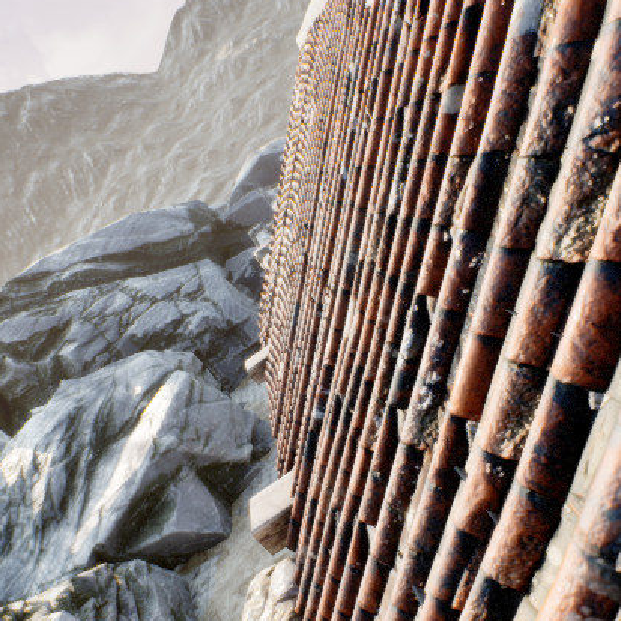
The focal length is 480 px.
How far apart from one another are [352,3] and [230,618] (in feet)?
25.9

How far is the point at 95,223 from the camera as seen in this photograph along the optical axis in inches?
2774

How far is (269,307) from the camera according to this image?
6.58 m

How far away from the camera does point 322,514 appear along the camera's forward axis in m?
2.38

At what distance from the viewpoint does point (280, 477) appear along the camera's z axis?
378 cm

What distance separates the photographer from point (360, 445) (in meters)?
1.90

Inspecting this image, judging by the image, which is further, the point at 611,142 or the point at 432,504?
the point at 432,504

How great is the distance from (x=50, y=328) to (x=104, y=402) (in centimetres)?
637

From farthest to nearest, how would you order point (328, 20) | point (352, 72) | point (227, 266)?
point (227, 266) > point (328, 20) > point (352, 72)

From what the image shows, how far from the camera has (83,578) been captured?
6921 millimetres

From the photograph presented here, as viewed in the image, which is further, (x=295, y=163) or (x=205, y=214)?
(x=205, y=214)

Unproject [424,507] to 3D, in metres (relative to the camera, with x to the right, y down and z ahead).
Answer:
(0.33, 0.57, 1.34)

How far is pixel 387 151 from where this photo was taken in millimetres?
2296

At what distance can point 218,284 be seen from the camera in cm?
1704

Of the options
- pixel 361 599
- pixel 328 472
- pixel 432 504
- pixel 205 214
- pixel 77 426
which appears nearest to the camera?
pixel 432 504

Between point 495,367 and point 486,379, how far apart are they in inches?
1.5

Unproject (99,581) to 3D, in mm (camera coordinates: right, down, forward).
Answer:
(-3238, 4173, 7059)

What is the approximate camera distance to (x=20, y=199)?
3185 inches

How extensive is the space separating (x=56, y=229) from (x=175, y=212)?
6484 cm

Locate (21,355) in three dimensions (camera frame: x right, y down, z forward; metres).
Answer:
(-10.06, 1.63, 16.67)

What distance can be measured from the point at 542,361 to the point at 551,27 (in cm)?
79

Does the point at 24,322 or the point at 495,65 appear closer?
the point at 495,65

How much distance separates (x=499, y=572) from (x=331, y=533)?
4.51ft
